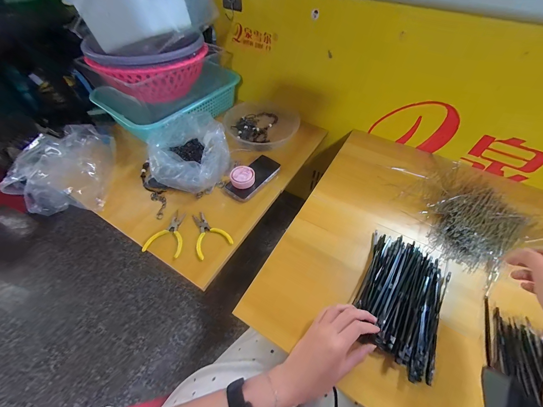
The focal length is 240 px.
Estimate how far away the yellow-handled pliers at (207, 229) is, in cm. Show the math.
Edges: (192, 217), (233, 243)
Actual size across the line of sight ≈ 10.9 cm
Size in the image = √((233 − 192)² + (243 − 217)²) = 49 px
Depth = focal length × actual size / size in the image = 240 × 10.9 / 49 = 53.4 cm
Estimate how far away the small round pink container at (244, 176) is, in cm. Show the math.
Edges: (229, 177), (255, 177)
Actual size across the line of sight ≈ 6.5 cm
Size in the image = 255 − 229 = 26 px
Depth = focal length × actual size / size in the image = 240 × 6.5 / 26 = 60.0 cm
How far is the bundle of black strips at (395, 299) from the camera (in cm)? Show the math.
Edges: (375, 232), (430, 384)
Actual size across the line of sight ≈ 26.9 cm
Size in the image = √((430 − 375)² + (384 − 232)²) = 162 px
Depth = focal length × actual size / size in the image = 240 × 26.9 / 162 = 39.9 cm
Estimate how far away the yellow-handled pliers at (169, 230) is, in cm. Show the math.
Edges: (183, 213), (173, 258)
Actual size across the line of sight ≈ 10.2 cm
Size in the image = √((183 − 173)² + (258 − 213)²) = 46 px
Depth = focal length × actual size / size in the image = 240 × 10.2 / 46 = 53.2 cm
